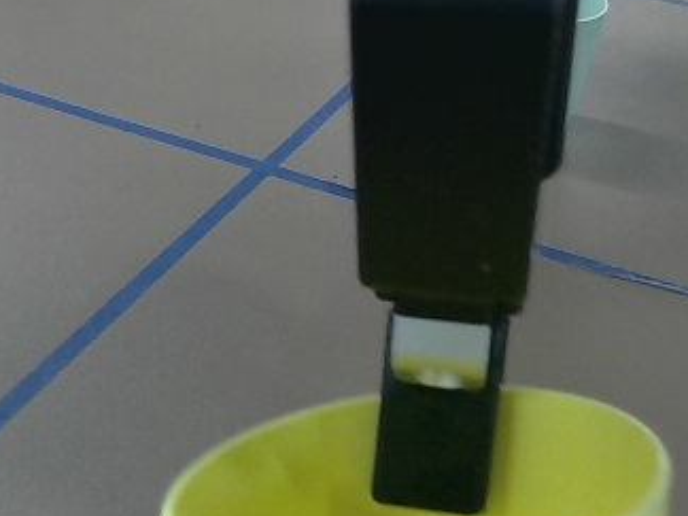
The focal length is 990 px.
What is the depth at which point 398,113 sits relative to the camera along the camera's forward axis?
0.142 meters

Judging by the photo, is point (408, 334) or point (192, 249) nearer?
point (408, 334)

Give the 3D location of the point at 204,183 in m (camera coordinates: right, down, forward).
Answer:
(-0.075, -0.040, 0.534)

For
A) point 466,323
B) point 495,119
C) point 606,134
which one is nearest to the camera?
point 495,119

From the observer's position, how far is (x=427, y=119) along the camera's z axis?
141 millimetres

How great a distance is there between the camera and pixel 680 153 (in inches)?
23.23

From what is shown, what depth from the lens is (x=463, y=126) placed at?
140 mm

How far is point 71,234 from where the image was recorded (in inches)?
19.31

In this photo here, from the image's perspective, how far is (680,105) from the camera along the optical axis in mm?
643

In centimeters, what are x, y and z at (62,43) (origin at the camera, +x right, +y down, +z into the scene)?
(-18.9, -14.4, 66.1)

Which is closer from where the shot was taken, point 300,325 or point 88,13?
point 300,325

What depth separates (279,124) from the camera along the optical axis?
59.0 centimetres

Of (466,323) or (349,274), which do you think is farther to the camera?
(349,274)

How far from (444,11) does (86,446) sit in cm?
29.3

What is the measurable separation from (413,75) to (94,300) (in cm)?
33.8

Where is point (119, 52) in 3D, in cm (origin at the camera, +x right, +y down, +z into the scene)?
(-15.0, -13.8, 65.7)

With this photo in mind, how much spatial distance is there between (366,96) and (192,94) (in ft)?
1.603

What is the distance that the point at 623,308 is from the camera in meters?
0.466

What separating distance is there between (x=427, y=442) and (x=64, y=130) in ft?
1.474

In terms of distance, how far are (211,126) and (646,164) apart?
25.9 cm

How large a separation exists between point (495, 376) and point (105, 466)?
24.5cm

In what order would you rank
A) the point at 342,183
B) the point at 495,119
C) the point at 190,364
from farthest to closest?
the point at 342,183 → the point at 190,364 → the point at 495,119

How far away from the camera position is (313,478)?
179 mm
